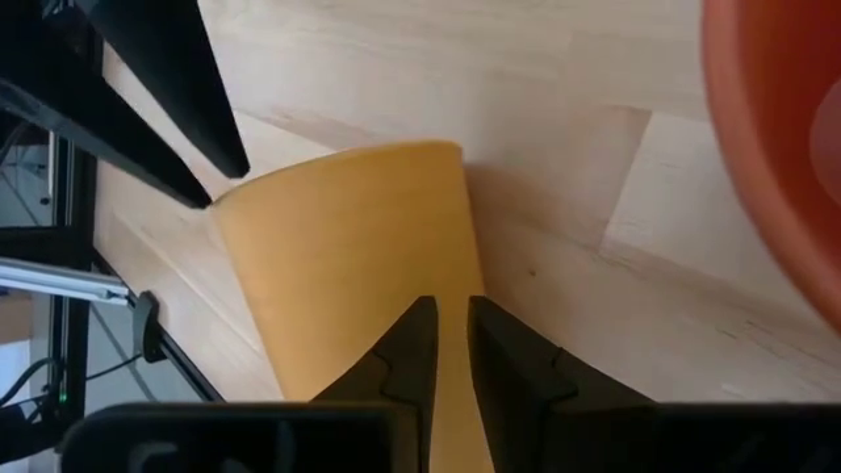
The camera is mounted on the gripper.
find the forward offset of the yellow-orange cup at column 350, row 250 from the fingertips along the approach axis
0.8 centimetres
what correction lines the end effector up with the smaller orange-red cup at column 782, row 145? horizontal and vertical
a. 8.1 centimetres left, 4.1 centimetres up b. 8.1 centimetres right, 4.1 centimetres up c. 8.1 centimetres right, 4.1 centimetres down d. 8.1 centimetres left, 4.1 centimetres down
b.
How far away along the pointing direction is the smaller orange-red cup at column 782, row 145 from the gripper fingertips?
1.0 centimetres
What's the lateral misalignment of the yellow-orange cup at column 350, row 250 relative to the jaws?
a. 2.8 centimetres right b. 2.8 centimetres left
b.
